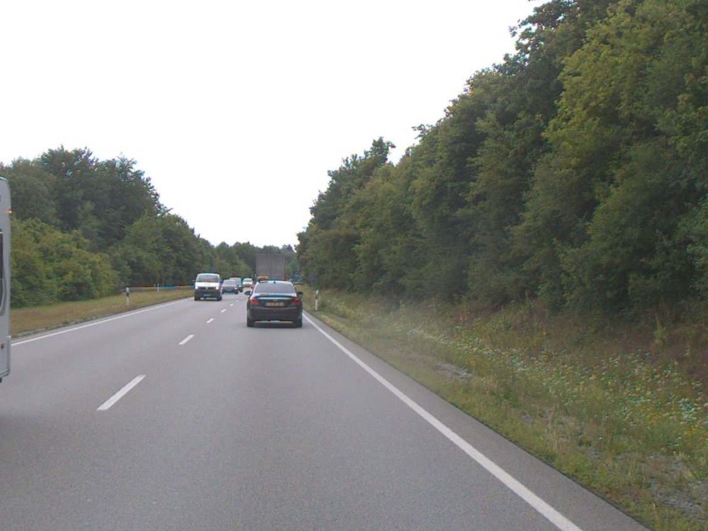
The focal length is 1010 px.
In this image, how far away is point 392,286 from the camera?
1913 inches

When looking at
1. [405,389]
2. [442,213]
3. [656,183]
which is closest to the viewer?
[405,389]

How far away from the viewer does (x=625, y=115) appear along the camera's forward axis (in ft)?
70.1

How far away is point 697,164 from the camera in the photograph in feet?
58.9

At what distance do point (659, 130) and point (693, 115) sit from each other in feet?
4.12

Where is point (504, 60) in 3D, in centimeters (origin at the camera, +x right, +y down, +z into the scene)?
(414, -540, 2840)

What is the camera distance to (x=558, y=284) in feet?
85.2

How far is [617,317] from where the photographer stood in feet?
70.6

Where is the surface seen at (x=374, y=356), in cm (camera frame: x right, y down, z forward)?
(42, 179, 2096)

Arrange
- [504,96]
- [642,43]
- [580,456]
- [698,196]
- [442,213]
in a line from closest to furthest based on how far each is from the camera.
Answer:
[580,456] < [698,196] < [642,43] < [504,96] < [442,213]

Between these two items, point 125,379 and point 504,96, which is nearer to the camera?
point 125,379

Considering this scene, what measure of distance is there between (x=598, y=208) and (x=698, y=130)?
141 inches

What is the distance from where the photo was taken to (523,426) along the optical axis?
1054cm

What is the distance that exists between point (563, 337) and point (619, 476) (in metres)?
15.7

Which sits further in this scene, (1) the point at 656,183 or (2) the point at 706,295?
(1) the point at 656,183

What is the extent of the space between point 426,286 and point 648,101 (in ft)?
82.5

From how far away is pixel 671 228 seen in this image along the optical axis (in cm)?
1914

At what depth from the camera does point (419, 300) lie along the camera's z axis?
146ft

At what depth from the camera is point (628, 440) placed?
10.4 m

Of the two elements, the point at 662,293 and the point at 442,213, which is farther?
the point at 442,213

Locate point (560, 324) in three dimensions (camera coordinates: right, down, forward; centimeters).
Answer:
(487, 133, 2441)

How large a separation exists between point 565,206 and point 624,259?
10.3 ft

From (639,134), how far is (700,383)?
820 centimetres
